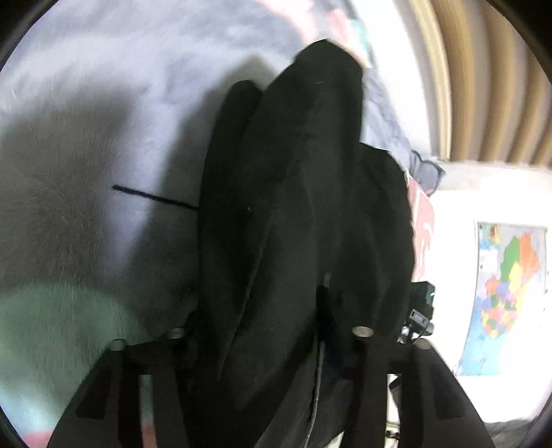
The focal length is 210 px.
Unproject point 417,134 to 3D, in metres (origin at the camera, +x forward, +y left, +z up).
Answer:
(0.795, -0.735, 0.496)

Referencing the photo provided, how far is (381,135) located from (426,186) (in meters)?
0.65

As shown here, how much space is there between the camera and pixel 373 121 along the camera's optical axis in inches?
15.67

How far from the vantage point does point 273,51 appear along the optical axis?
13.0cm

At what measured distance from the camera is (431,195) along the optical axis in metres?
0.92

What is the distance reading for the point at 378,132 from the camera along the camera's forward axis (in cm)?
44.4

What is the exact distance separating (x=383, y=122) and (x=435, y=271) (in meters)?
0.93

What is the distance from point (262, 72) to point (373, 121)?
1.295ft

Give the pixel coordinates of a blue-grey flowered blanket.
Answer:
[86,121]

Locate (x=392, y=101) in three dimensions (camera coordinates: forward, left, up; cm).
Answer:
(67.4, -52.3, 56.6)

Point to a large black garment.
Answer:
[304,214]

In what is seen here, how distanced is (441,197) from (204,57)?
1311 mm

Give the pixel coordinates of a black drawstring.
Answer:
(155, 198)

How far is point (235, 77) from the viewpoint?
11.0 centimetres

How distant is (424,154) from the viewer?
905 mm

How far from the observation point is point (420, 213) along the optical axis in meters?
0.78

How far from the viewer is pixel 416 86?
0.54 m

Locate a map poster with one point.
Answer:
(510, 296)
